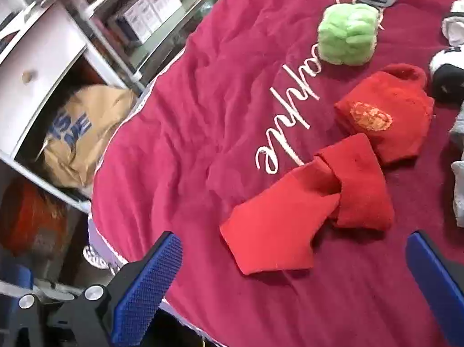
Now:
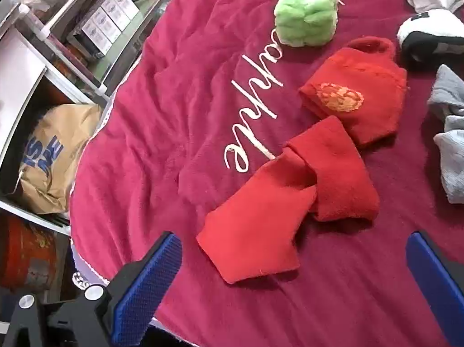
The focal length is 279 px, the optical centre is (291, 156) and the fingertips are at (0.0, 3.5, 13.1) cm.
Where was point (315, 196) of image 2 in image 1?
[337, 204]
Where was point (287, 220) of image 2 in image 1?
[307, 223]
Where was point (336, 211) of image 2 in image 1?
[354, 219]
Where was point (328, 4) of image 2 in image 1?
[369, 28]
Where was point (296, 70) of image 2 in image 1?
[332, 86]
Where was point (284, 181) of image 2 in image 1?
[310, 186]
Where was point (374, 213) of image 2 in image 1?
[388, 225]
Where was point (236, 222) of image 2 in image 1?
[259, 219]
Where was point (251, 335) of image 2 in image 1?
[255, 326]
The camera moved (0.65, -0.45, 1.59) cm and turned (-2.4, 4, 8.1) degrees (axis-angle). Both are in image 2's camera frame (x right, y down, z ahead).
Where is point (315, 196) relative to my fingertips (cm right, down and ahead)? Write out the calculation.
Match in image 1: (337, 204)
Lens distortion: small
Corrected for the turn = (337, 204) rotated by (2.4, -4, -8.1) degrees = (322, 186)
Parallax in y = 186 - 196 = -10 px
Pixels from centre = 186 - 156 = 30 px
Depth = (focal length * move down - pixels from centre * move ahead) / parallax = (279 * (-0.45) - 30 * 1.59) / (-10) = (-125.55 - 47.7) / (-10) = -173.25 / (-10) = 17.3 cm
Right of the camera = (x - centre x) * depth / focal length = (315 - 291) * 17.3 / 279 = 1.5 cm
Down from the camera = (y - centre y) * depth / focal length = (196 - 156) * 17.3 / 279 = 2.5 cm
Offset = (right, down, depth) - fingertips = (1.5, 2.5, 17.3) - (0.0, 3.5, 13.1) = (1.5, -1.0, 4.2) cm
Between the fingers? no
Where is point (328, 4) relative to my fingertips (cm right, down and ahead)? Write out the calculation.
Match in image 1: (369, 28)
Lens distortion: too large to triangulate
Estimated depth ≈ 22.9 cm
Right of the camera ≈ 3.4 cm
Down from the camera ≈ -14.1 cm
Offset = (right, down, depth) - fingertips = (3.4, -14.1, 22.9) - (0.0, 3.5, 13.1) = (3.4, -17.6, 9.8) cm
Between the fingers? no
